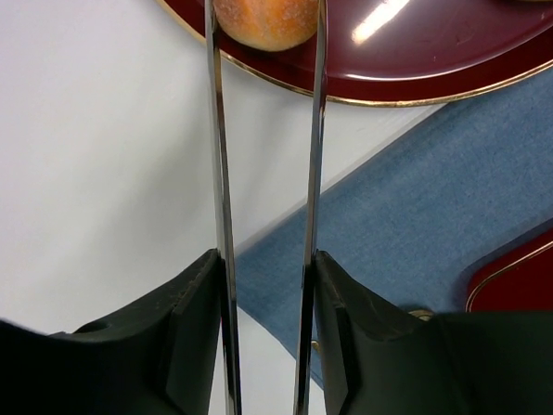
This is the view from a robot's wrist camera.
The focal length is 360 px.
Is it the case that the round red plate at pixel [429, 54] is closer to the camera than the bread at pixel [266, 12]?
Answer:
no
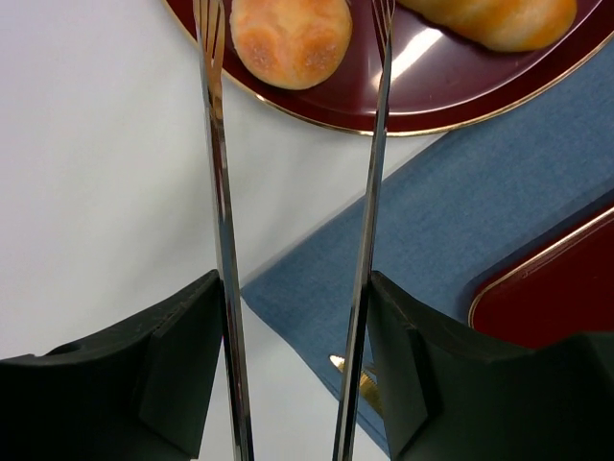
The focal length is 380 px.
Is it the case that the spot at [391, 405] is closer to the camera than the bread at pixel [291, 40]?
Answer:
yes
